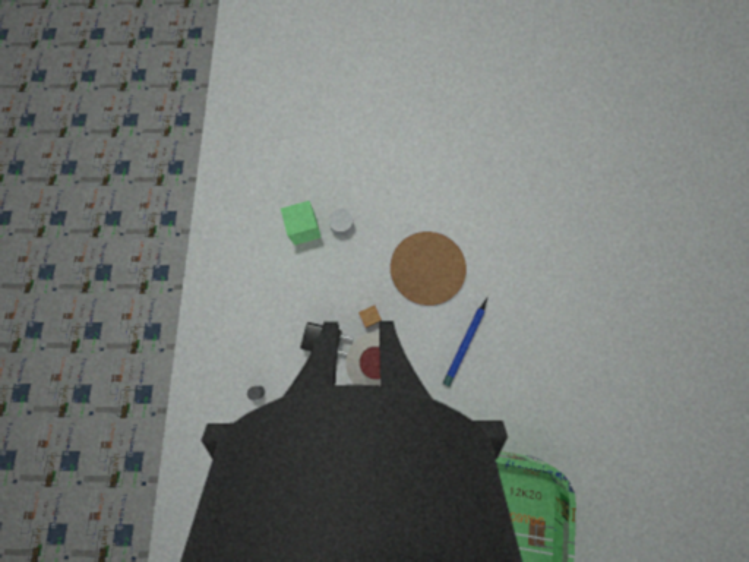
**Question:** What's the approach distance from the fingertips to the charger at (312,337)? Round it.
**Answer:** 20 cm.

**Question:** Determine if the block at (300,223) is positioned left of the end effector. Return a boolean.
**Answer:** True

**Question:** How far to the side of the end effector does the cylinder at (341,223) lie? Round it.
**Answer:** 3 cm to the left.

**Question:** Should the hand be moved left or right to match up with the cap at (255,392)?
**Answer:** Left.

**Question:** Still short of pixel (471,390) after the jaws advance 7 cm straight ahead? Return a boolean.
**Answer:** True

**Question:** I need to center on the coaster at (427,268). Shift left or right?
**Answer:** Right.

